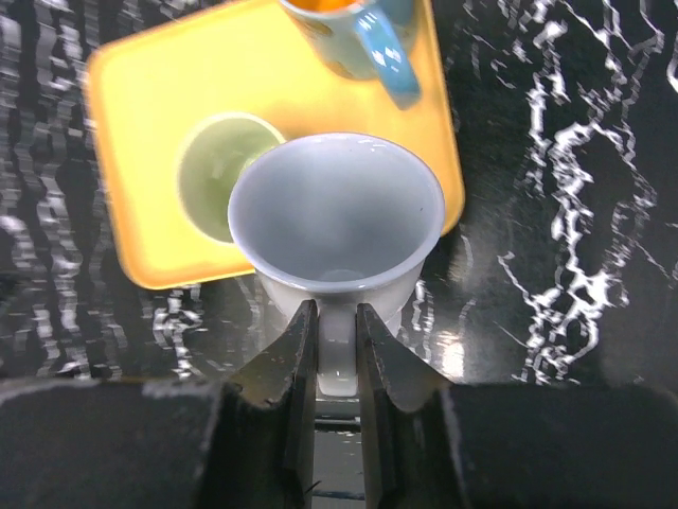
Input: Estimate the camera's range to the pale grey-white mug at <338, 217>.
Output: Measured from the camera, the pale grey-white mug at <338, 217> is 0.199 m away.
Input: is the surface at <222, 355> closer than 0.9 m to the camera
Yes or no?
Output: yes
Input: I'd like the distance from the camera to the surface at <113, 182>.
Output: The surface at <113, 182> has a depth from the camera of 0.382 m.
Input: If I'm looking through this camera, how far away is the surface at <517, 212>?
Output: The depth of the surface at <517, 212> is 0.318 m.
